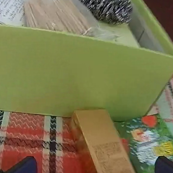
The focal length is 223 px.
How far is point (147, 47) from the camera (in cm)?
21.9
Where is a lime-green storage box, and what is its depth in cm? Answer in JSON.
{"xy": [26, 70], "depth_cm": 15.9}
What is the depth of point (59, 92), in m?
0.181
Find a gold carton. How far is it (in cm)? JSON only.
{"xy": [108, 152], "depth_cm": 17.4}
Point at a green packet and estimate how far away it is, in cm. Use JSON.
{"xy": [150, 143], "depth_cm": 20.0}
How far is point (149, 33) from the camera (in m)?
0.218
